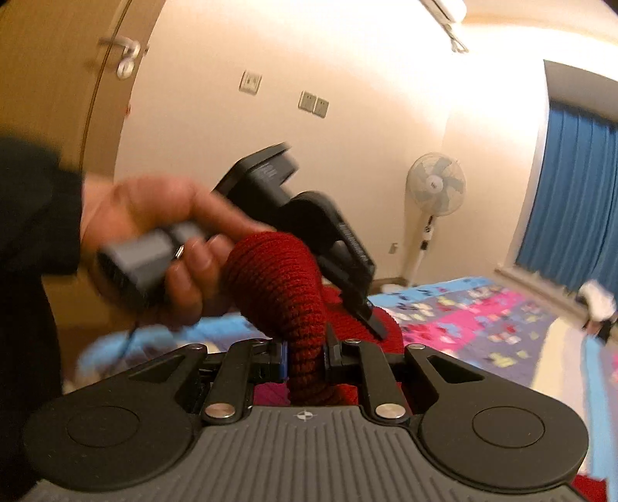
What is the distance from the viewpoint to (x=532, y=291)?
1.603 meters

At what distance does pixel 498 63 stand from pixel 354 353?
8.879ft

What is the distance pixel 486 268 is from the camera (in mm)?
1859

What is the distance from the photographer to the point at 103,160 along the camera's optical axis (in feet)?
2.431

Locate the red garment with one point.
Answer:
(285, 286)

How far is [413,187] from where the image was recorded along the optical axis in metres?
1.945

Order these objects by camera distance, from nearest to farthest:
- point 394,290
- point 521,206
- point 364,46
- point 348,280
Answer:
point 348,280
point 364,46
point 521,206
point 394,290

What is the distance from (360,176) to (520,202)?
120.8 centimetres

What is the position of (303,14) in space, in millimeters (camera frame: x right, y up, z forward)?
(-12, 1197, 1047)

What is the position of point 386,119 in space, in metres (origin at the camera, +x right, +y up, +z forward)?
(0.504, 0.876, 1.633)

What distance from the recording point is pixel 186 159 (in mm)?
1067

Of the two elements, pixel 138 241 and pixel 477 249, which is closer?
pixel 138 241

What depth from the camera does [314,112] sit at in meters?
1.329

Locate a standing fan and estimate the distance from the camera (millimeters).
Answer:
(435, 189), 1813 millimeters

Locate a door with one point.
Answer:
[57, 77]

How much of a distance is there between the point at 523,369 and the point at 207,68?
1.463 meters

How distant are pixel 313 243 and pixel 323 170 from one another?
4.482ft

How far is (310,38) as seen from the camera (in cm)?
113.1

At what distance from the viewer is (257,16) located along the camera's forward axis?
3.080 feet

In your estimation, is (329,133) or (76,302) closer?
(76,302)
